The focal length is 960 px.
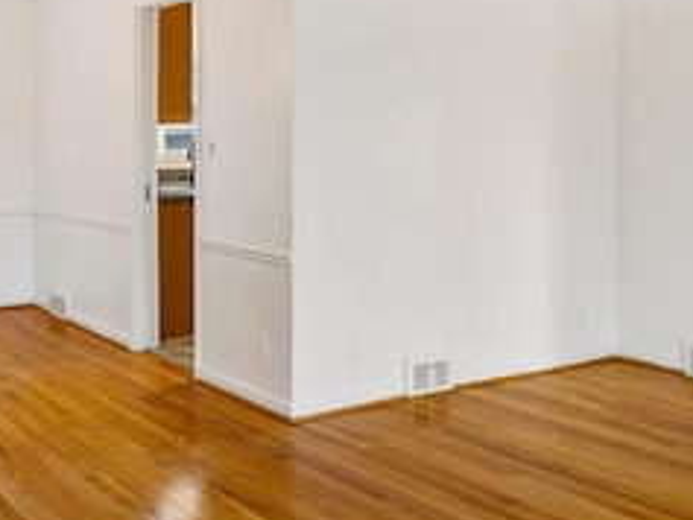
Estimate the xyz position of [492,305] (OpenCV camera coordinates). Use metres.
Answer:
(0.82, 0.24, 5.46)

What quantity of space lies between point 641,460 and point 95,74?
14.4 feet

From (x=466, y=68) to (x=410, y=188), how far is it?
76 centimetres

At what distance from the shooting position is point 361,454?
4.25 metres

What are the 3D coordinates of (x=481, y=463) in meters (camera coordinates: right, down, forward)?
(0.56, 0.84, 4.15)

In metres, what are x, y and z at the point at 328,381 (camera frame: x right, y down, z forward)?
(-0.09, 0.59, 4.84)

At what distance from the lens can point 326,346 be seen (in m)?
4.81

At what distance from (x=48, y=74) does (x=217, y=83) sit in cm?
279

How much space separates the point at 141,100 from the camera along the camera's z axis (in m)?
6.02

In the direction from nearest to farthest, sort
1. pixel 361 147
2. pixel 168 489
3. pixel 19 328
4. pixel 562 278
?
1. pixel 168 489
2. pixel 361 147
3. pixel 562 278
4. pixel 19 328

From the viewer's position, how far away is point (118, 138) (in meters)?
6.27

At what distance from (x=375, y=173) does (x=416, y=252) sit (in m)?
0.50

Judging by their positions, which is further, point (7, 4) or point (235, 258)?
point (7, 4)

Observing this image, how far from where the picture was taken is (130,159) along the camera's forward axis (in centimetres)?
612

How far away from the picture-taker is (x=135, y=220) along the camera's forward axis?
6.13 m

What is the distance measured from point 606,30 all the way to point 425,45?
57.0 inches

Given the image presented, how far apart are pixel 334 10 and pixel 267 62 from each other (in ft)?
1.40

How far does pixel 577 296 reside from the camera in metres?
5.85

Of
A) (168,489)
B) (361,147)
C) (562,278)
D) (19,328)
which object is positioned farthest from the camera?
(19,328)

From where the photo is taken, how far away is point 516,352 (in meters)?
5.60

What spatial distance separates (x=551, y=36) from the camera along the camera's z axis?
5.54 metres

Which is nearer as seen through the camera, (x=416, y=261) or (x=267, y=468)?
(x=267, y=468)

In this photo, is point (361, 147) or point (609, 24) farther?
point (609, 24)
